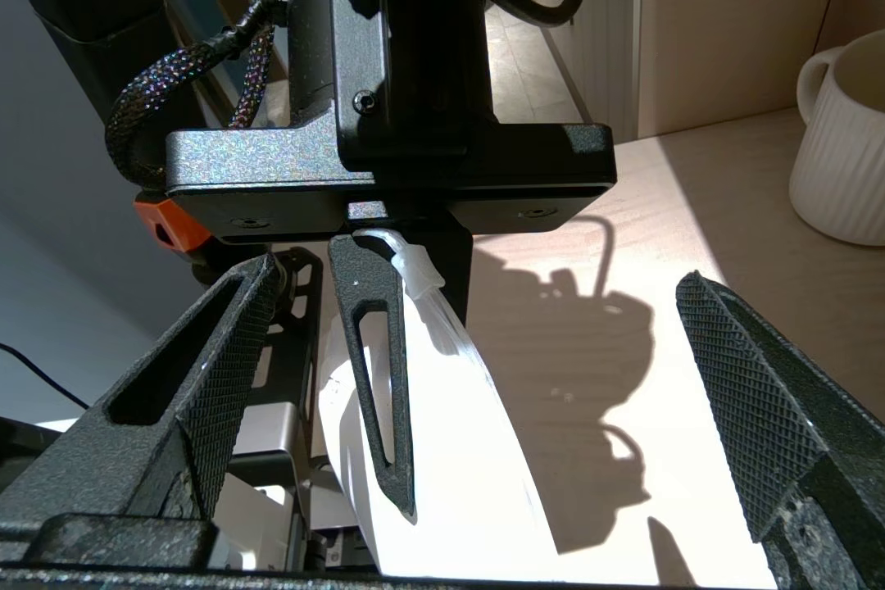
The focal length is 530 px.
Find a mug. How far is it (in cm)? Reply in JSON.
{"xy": [875, 130], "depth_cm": 28.1}
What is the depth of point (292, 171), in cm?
14.2
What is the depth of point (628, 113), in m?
0.45
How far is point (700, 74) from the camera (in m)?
0.40
